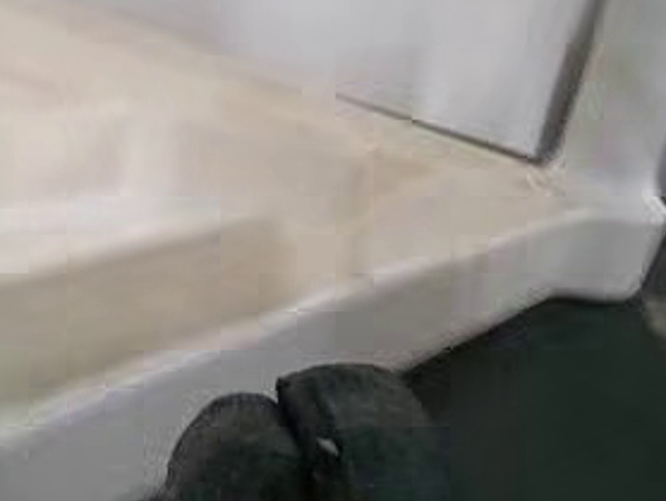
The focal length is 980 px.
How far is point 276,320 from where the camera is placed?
235 millimetres

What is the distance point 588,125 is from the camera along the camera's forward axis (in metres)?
0.405

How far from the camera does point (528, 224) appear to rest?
0.365 m

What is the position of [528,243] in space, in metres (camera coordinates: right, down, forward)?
(0.067, -0.002, 0.350)

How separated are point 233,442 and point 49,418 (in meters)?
0.115

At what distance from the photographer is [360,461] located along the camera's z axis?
72 mm

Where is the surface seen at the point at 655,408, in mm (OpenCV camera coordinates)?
(98, 49, 311)

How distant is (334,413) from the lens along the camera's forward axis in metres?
0.079

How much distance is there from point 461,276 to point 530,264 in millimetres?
53

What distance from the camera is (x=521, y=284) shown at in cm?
35.5

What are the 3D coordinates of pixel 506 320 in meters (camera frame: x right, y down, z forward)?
(0.060, 0.025, 0.353)

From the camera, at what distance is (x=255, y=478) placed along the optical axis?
0.072 m

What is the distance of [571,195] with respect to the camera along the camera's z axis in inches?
15.81

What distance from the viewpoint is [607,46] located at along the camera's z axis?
15.56 inches
